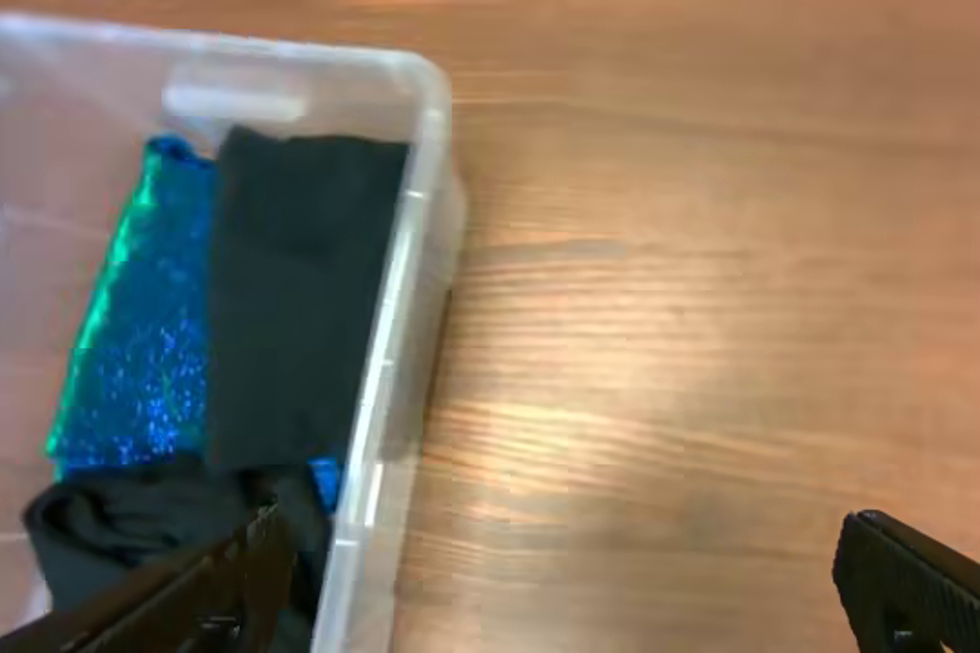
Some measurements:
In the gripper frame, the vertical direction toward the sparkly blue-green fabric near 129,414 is down.
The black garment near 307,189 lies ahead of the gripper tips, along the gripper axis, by 28.2 centimetres.
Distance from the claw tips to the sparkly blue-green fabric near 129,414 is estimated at 39.3 centimetres.
